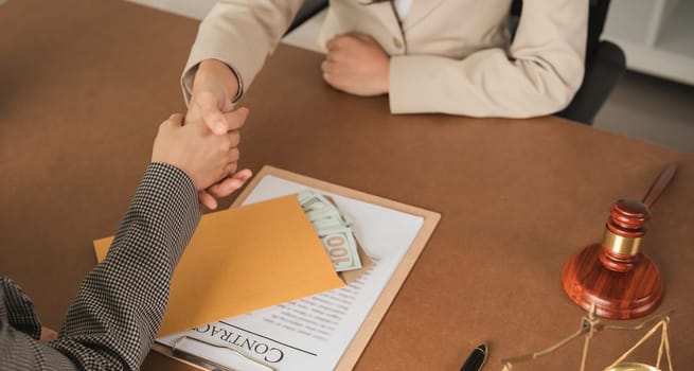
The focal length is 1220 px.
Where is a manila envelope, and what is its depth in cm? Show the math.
Location: (247, 263)
Edges: (99, 261), (359, 248)
Span in pixels = √((359 − 99)² + (261 − 248)²) = 260 px
Physical span ≈ 28.9 cm
Distance = focal length × physical span / span in pixels = 1220 × 28.9 / 260 = 135.6 cm
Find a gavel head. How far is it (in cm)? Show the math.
Location: (624, 234)
Edges: (614, 270), (634, 200)
Span in pixels = √((634 − 614)² + (270 − 200)²) = 73 px
Physical span ≈ 7.6 cm
Distance = focal length × physical span / span in pixels = 1220 × 7.6 / 73 = 127.0 cm
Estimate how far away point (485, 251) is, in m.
1.366
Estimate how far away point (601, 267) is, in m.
1.310
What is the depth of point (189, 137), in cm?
137.9
